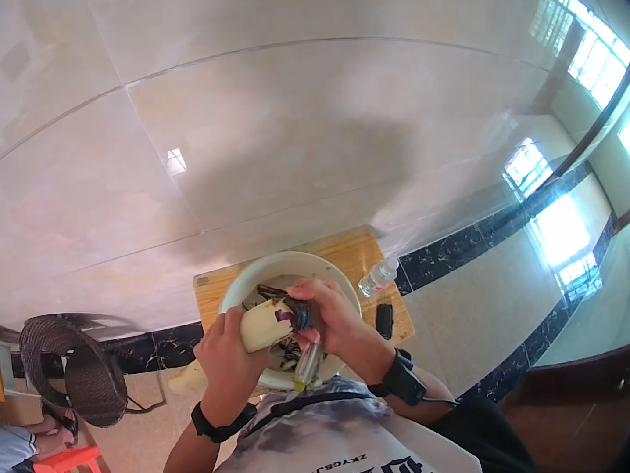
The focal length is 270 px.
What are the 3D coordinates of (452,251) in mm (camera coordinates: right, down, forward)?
(1044, 120, 1862)

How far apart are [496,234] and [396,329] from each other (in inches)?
73.13

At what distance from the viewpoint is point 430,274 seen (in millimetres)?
1754

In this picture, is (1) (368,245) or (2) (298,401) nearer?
(2) (298,401)

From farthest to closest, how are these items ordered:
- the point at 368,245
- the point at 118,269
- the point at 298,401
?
the point at 368,245
the point at 118,269
the point at 298,401

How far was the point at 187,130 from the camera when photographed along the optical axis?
1.033 feet

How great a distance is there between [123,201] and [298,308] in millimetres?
349

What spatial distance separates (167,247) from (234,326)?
38.4 centimetres

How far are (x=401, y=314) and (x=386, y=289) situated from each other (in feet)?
0.31

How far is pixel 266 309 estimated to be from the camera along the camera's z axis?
0.32 meters

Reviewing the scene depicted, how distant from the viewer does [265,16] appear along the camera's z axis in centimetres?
21.8

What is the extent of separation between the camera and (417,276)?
1746mm

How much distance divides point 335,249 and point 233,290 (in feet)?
1.17

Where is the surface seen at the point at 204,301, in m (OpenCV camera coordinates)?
(-0.322, 0.197, 0.741)

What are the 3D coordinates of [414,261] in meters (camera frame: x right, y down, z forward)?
(0.701, 0.174, 1.796)

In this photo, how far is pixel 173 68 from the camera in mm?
231

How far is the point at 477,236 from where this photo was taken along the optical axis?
1974 mm

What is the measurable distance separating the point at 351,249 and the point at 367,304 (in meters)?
0.18

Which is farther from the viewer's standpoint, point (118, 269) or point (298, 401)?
point (118, 269)

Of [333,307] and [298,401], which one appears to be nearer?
[333,307]

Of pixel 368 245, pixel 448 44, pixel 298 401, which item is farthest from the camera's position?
pixel 368 245

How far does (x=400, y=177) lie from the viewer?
717 mm

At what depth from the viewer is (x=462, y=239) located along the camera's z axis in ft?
6.35
